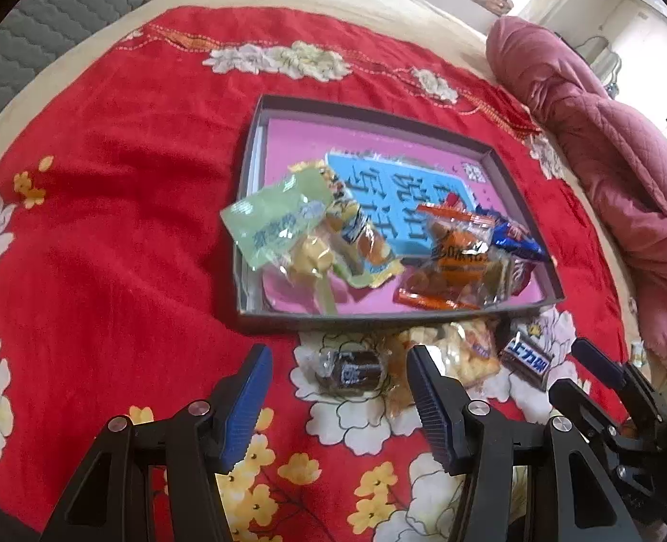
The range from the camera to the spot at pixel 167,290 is 17 centimetres.
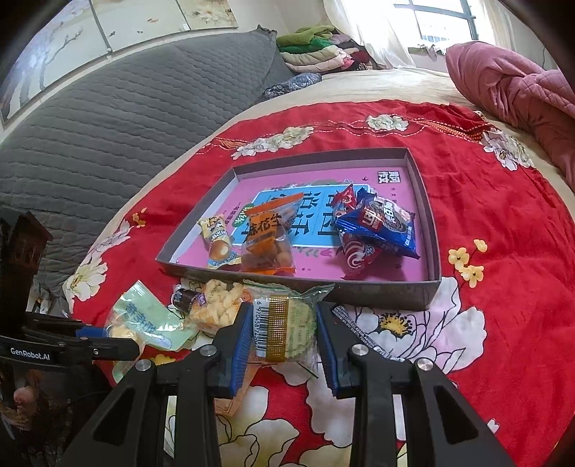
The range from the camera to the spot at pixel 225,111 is 91 centimetres.
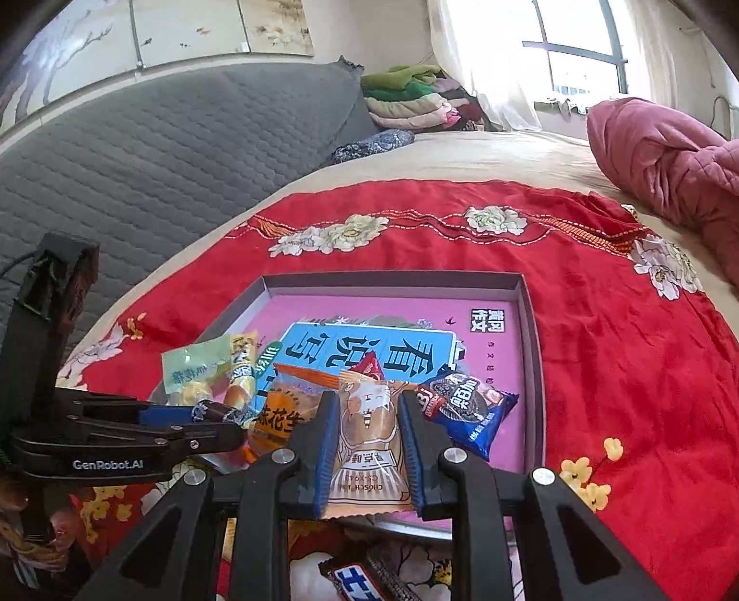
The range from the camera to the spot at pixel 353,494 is 8 centimetres.
